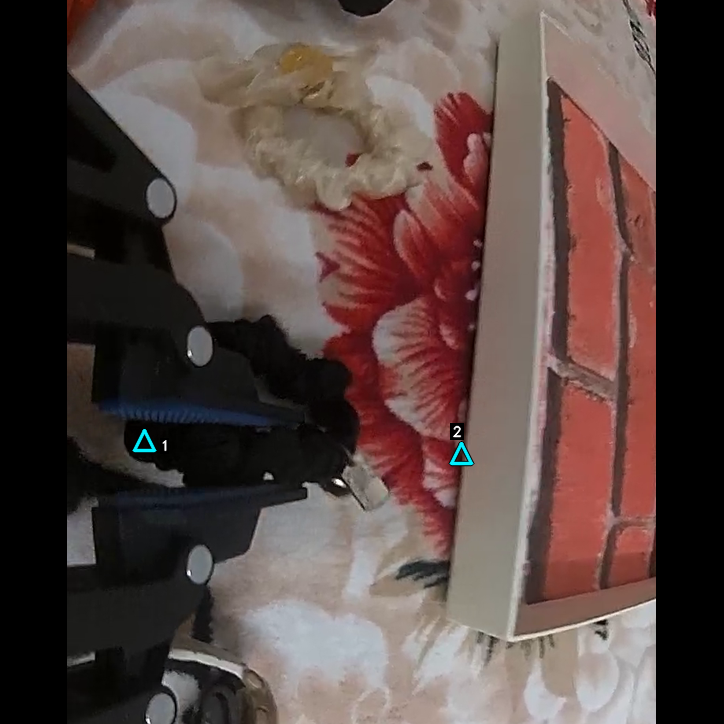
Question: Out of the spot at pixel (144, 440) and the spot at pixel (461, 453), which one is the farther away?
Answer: the spot at pixel (461, 453)

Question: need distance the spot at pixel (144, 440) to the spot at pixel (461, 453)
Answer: about 13.0 cm

